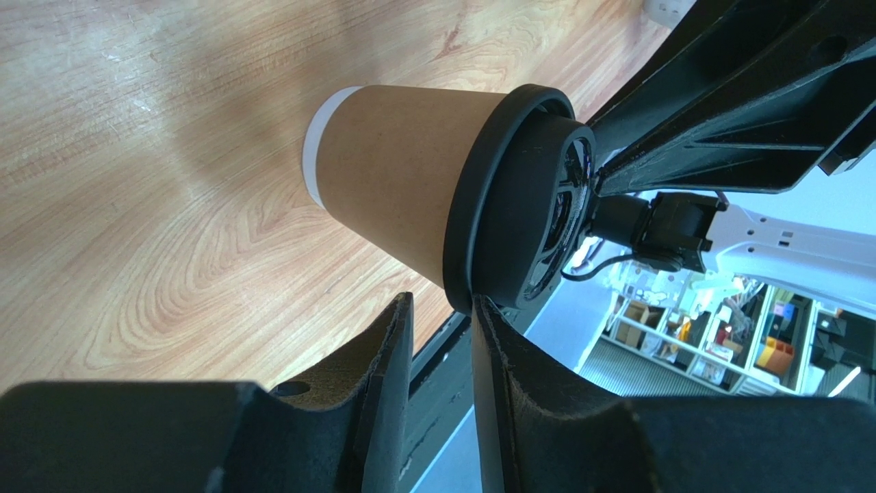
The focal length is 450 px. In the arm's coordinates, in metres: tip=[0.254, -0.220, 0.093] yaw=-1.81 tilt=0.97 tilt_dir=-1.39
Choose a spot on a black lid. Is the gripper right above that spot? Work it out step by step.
Black lid: at (514, 195)
Going straight down, the gripper lands at: (282, 231)
Gap right in the picture ≈ 0.016 m
Gap up in the picture ≈ 0.039 m
Picture right, in the arm's axes = (cos(yaw), sin(yaw)) = (cos(-1.81), sin(-1.81)) = (-0.237, -0.972)
Picture up, in the arm's axes = (-sin(yaw), cos(yaw)) = (0.972, -0.237)
Move = gap right × picture right + gap up × picture up = 0.016 × (-0.237, -0.972) + 0.039 × (0.972, -0.237) = (0.034, -0.025) m
New position = tip + move = (0.254, -0.220) + (0.034, -0.025) = (0.288, -0.245) m
Distance to move = √(0.034² + (-0.025)²) = 0.042 m
Lined up (within 0.02 m)? 0.042 ≥ 0.02, so no
